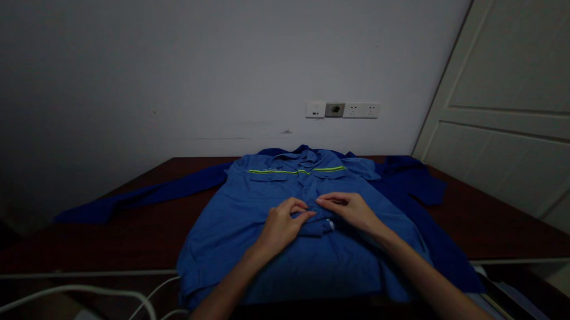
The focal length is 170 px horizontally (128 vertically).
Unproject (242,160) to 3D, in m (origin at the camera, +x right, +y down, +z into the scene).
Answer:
(-0.173, -0.004, 0.718)

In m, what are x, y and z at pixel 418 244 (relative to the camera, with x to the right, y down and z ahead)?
(0.264, 0.220, 0.346)

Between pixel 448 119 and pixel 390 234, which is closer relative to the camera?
pixel 390 234

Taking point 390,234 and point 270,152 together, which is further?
point 270,152

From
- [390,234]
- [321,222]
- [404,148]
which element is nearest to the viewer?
[390,234]

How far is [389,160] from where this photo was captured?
26.83 inches

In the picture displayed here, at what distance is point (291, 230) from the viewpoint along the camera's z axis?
0.977 feet

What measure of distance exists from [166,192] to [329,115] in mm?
713

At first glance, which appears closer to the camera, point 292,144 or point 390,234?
point 390,234

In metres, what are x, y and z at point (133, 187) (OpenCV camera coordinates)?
(-0.528, 0.124, 0.637)

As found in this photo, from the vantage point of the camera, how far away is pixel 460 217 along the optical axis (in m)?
0.439

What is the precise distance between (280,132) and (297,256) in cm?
61.5

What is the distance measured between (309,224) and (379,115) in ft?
2.347

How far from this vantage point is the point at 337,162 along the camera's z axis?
27.36 inches

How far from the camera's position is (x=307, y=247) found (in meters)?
0.357

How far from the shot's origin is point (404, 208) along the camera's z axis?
45.3 centimetres

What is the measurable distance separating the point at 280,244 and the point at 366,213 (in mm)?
157

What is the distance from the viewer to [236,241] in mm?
365

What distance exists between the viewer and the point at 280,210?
11.90 inches

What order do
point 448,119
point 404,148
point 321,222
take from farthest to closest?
point 404,148, point 448,119, point 321,222

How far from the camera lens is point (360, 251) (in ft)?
1.154

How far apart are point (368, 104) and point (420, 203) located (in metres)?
0.548

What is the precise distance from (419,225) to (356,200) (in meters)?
0.228
